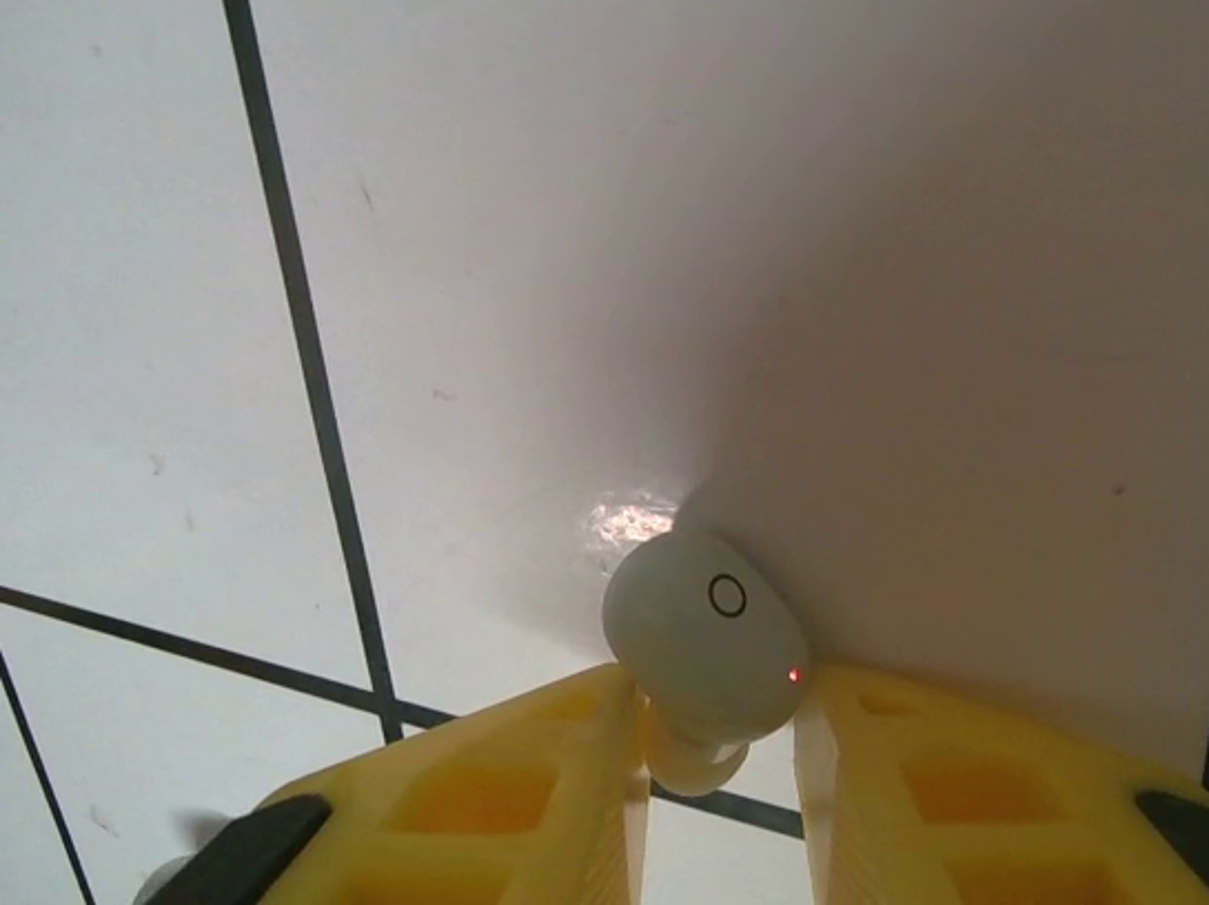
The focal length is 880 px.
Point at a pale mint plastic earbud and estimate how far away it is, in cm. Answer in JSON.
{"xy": [706, 628], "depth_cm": 8.5}
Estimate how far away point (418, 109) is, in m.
0.087
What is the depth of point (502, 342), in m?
0.092
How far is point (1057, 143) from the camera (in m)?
0.065
